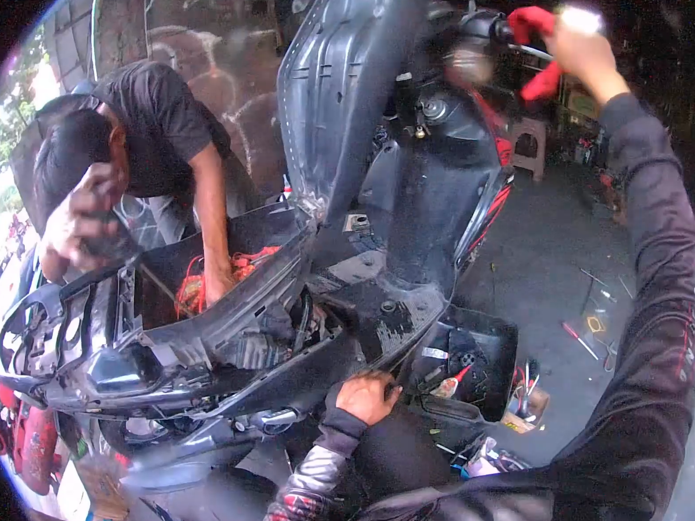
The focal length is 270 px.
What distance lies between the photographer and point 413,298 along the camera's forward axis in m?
0.798

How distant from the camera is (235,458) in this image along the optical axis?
531mm

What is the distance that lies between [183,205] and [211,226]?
1.430ft

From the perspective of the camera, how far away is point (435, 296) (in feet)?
2.590

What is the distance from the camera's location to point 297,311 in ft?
1.712

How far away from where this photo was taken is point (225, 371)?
42.3cm

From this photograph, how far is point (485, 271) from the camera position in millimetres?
1118

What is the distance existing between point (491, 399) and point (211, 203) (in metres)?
0.949

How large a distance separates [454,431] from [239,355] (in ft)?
2.307

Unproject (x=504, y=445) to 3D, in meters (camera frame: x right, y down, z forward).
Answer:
(0.492, 0.602, 0.618)

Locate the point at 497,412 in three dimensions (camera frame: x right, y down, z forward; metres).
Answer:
(0.463, 0.483, 0.666)

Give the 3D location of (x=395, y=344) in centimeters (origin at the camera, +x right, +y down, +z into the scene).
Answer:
(12.3, 22.0, 68.6)

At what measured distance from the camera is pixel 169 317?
419 mm

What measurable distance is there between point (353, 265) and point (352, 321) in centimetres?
24.9

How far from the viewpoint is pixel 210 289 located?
1.426ft

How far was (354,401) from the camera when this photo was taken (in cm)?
43.3

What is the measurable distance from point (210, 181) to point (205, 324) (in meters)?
0.266
